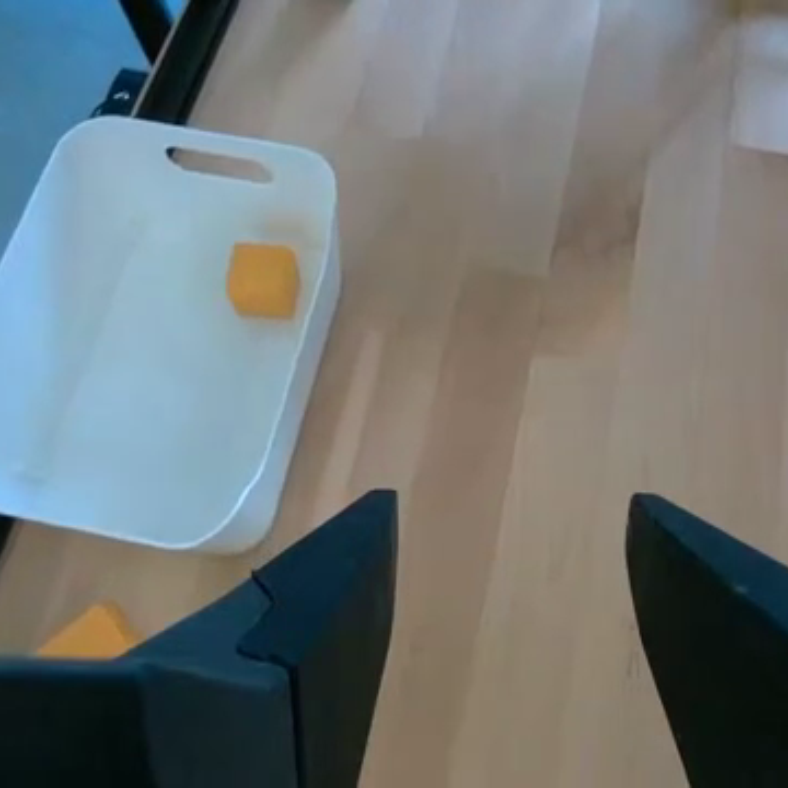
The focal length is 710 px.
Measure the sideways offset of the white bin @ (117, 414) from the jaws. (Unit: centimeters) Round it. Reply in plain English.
The arm's lateral step to align the jaws with the white bin @ (117, 414) is 19 cm left.

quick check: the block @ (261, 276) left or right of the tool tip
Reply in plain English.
In the photo, the block @ (261, 276) is found to the left of the gripper.

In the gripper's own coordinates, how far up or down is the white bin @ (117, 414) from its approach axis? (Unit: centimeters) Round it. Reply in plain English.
The gripper's vertical error to the white bin @ (117, 414), expressed in its own frame, is 8 cm down.

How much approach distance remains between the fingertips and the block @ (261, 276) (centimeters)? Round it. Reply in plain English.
Only counting the approach direction, the block @ (261, 276) is forward of the fingertip plane by 29 cm.

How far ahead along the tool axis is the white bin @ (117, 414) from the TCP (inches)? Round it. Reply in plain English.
To be level with the white bin @ (117, 414), the gripper must still advance 10 in.

